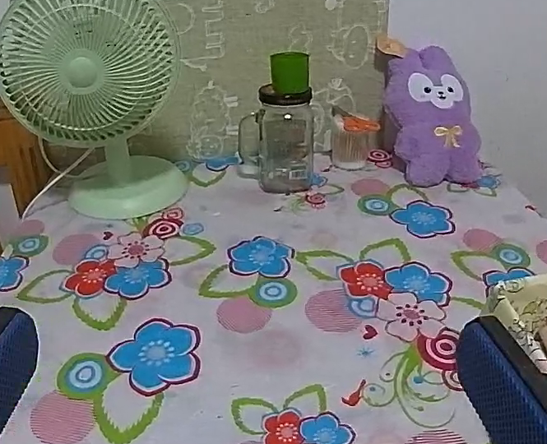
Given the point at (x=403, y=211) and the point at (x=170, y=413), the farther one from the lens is the point at (x=403, y=211).
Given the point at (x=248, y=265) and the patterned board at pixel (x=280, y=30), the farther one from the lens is the patterned board at pixel (x=280, y=30).
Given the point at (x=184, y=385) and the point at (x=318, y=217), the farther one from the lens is the point at (x=318, y=217).
